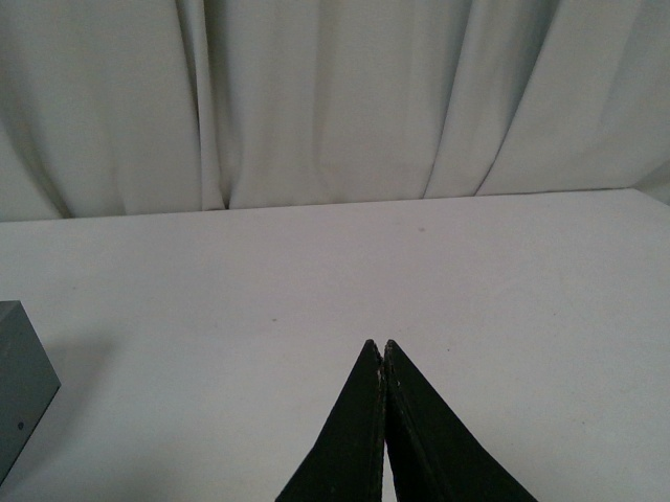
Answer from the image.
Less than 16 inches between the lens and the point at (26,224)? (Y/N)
N
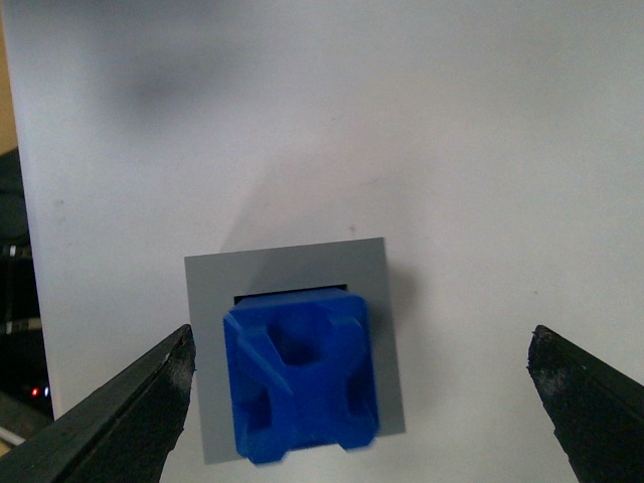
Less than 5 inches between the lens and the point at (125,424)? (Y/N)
Y
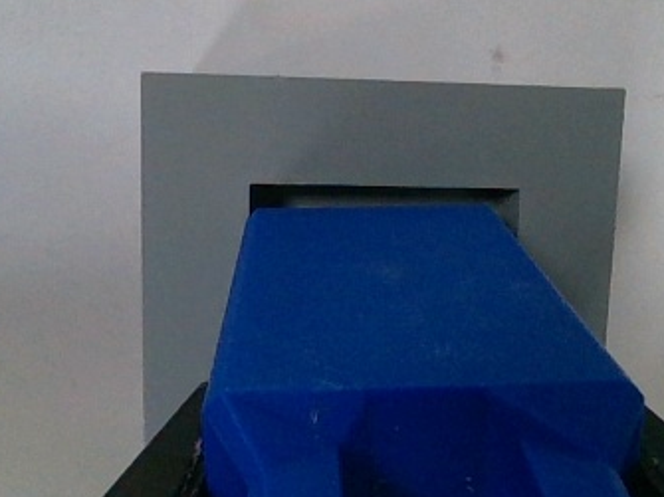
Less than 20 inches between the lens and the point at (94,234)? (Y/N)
Y
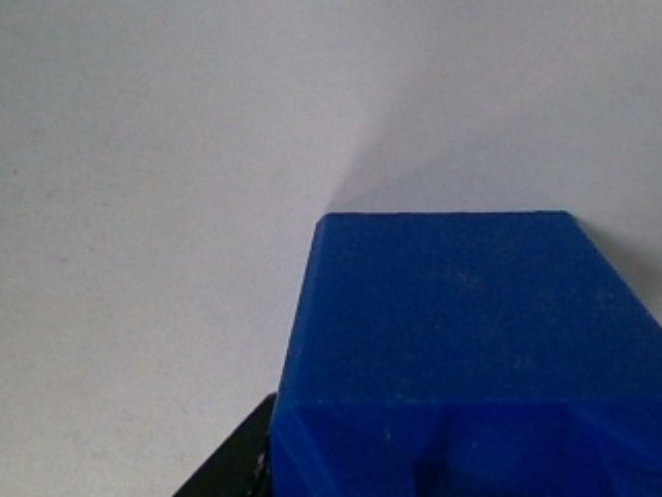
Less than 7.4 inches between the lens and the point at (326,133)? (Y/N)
Y
